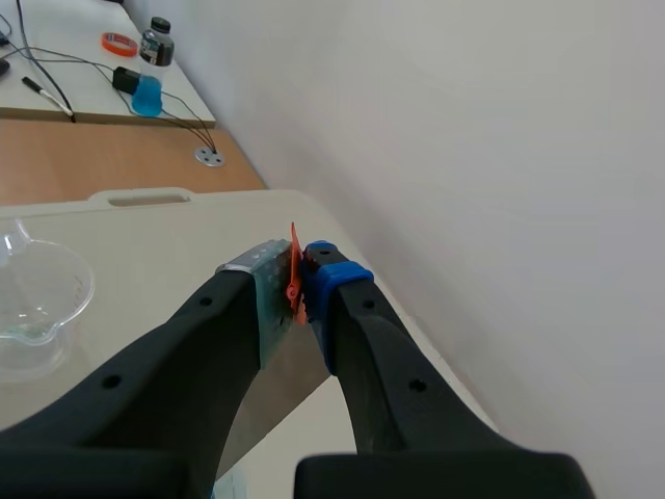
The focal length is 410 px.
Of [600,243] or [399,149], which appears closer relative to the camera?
[600,243]

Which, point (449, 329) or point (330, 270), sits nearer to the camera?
point (330, 270)

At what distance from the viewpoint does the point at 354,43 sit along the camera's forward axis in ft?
2.46

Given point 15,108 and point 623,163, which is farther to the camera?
point 15,108

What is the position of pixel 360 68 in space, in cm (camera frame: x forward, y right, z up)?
(75.0, 3.9, 33.2)

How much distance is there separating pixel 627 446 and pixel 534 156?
40.8 cm

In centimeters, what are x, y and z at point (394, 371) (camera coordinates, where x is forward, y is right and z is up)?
(6.9, 0.9, -2.1)

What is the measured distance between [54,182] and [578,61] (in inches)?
33.88

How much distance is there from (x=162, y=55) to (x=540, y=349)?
94.4 centimetres

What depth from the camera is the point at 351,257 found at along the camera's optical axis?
0.61m

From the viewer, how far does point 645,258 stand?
1.612 ft

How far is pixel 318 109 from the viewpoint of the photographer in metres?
0.85

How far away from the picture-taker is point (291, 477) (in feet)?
1.19

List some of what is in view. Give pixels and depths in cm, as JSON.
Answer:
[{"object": "orange handle", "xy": [294, 277], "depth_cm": 12.7}, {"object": "bottle", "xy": [153, 54], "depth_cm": 88.1}]

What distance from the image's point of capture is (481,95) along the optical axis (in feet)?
1.97

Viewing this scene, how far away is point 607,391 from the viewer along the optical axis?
1.770ft

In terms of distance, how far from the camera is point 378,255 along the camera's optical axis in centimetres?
79.5

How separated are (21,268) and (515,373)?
2.089 ft
